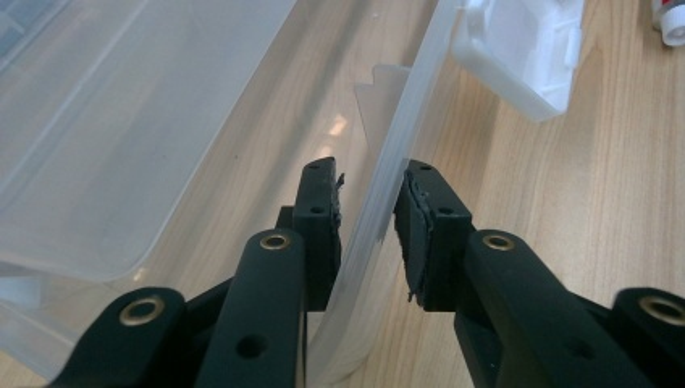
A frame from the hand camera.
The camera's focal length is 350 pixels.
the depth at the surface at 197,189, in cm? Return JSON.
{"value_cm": 21.6}
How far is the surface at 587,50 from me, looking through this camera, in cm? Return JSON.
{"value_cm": 20.6}
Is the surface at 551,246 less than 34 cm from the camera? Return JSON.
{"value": true}
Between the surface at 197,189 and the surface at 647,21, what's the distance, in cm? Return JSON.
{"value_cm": 28.8}
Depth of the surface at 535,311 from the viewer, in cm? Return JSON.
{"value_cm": 5.8}
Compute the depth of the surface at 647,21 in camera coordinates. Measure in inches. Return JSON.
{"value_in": 8.2}
